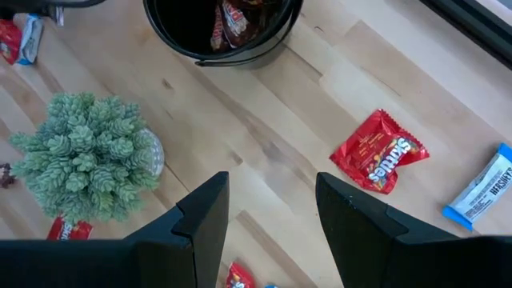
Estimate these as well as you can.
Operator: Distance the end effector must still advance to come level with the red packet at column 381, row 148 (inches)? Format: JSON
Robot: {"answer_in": 6.6}
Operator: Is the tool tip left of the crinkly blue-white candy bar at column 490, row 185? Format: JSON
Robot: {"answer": true}
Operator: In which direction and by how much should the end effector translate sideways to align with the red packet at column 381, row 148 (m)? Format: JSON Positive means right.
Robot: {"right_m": 0.128}
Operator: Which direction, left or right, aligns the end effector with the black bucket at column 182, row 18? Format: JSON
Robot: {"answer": "left"}
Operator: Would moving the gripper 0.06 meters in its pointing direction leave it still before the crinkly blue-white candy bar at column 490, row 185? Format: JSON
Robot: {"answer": true}
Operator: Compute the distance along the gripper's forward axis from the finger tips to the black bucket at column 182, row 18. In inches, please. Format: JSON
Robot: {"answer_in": 8.6}
